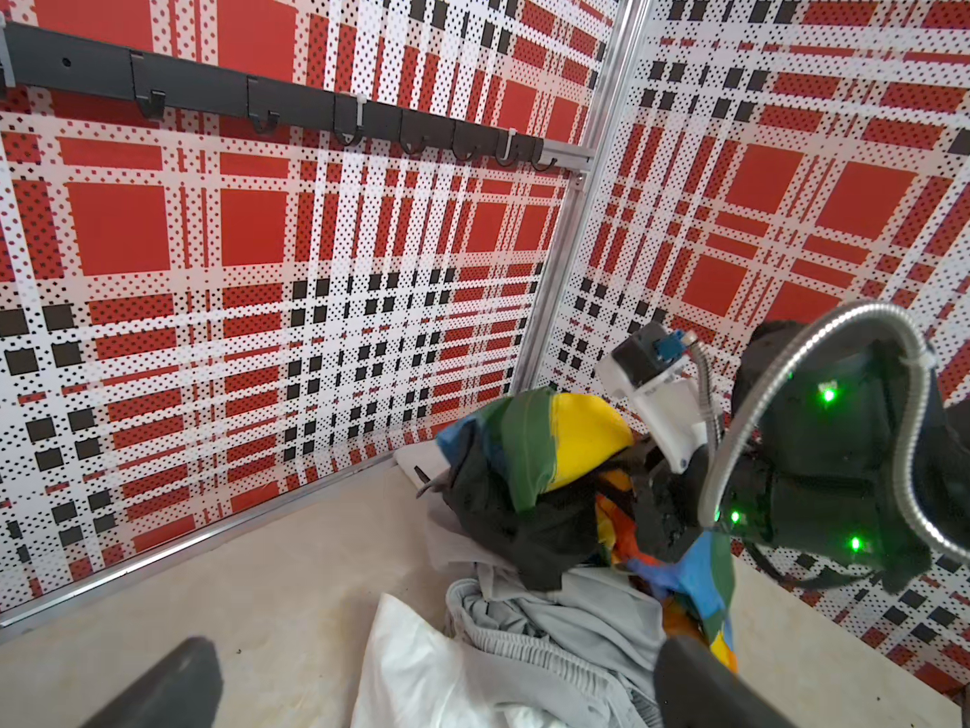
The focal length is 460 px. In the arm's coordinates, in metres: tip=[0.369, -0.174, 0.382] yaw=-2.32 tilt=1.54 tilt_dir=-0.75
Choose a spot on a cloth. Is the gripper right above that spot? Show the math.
Cloth: at (569, 646)
Going straight down, the gripper lands: below the image
Error right in the image ~ 0.148 m
Error up in the image ~ 0.191 m
Image right, in the arm's axes = (cos(yaw), sin(yaw)) = (cos(-2.32), sin(-2.32)) = (-0.681, -0.732)
Image up, in the arm's axes = (-sin(yaw), cos(yaw)) = (0.732, -0.681)
Move = error right * image right + error up * image up = 0.148 * (-0.681, -0.732) + 0.191 * (0.732, -0.681) = (0.039, -0.238) m
New position = tip + move = (0.369, -0.174) + (0.039, -0.238) = (0.408, -0.412) m
Length of the move = sqrt(0.039**2 + (-0.238)**2) = 0.241 m
Lined up (within 0.02 m)? 0.241 >= 0.02, so no
